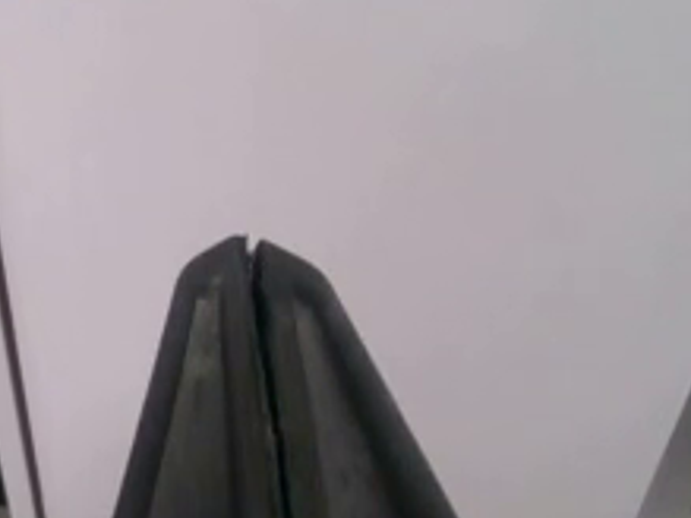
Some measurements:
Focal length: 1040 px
[request] Under 180 mm from the camera, the point at (x=506, y=162)?
[reply] no
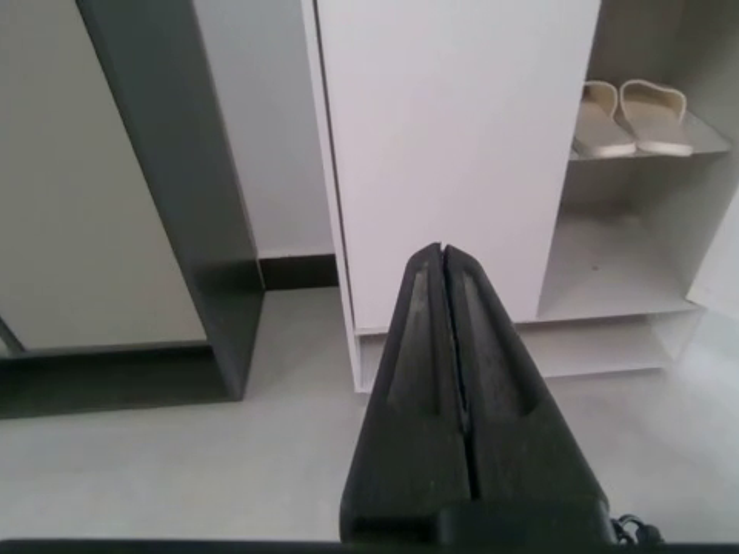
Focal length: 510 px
[request] Under 640 mm from the camera, the point at (x=556, y=43)?
[reply] yes
